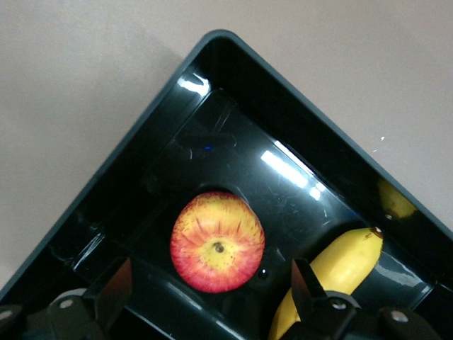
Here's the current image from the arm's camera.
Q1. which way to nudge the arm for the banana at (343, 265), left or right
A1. Hmm, right.

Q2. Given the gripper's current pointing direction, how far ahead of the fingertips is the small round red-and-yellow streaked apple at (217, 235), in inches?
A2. Around 1.1 in to go.

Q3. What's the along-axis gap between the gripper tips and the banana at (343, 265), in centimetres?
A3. 6.8 cm forward.

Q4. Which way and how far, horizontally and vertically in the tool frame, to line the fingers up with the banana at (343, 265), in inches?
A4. Move the gripper 4.3 in right and 0.9 in down.

